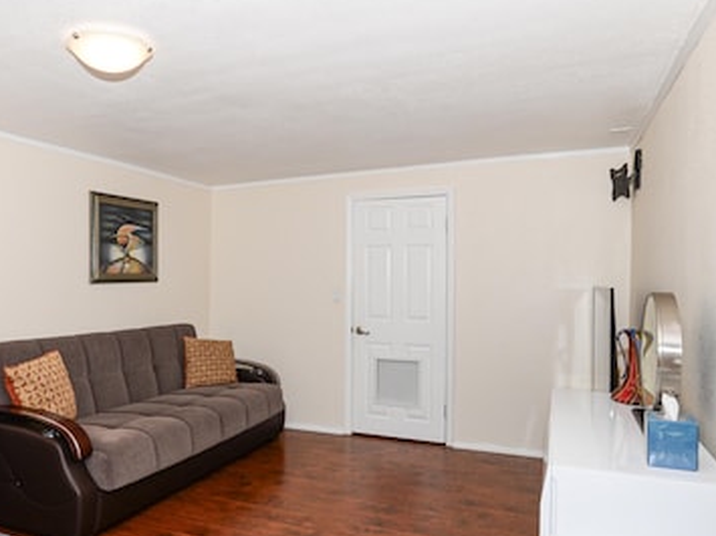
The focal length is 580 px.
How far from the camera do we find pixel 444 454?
182 inches

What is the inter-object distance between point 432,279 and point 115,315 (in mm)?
2615

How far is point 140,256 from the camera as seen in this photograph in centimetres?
470

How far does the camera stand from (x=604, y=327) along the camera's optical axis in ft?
12.0

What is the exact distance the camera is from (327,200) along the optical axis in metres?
5.23

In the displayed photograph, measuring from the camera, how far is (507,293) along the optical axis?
15.4 feet

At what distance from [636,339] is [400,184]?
2722 mm

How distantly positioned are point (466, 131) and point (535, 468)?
2464 mm

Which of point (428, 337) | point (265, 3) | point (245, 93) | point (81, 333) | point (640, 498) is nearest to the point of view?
point (640, 498)

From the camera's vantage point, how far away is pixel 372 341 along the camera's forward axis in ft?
16.7

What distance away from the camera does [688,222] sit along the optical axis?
2.43 metres

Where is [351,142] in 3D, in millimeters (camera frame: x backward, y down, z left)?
(-4051, -867, 62)

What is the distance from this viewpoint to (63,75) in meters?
2.61

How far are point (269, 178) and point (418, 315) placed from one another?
1.85 m

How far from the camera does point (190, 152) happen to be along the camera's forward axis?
13.7ft

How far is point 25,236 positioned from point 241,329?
7.50ft

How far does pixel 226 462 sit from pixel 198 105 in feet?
8.21

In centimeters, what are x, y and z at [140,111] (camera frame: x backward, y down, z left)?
(-319, -88, 124)

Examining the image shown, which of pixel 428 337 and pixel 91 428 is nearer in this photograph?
pixel 91 428

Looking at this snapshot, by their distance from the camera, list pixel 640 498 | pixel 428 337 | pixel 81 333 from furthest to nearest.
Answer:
pixel 428 337
pixel 81 333
pixel 640 498

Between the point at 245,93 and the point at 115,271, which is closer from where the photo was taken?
the point at 245,93

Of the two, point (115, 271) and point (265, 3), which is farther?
point (115, 271)

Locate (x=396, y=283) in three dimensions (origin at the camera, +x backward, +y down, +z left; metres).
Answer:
(-5.03, 0.14, -0.30)
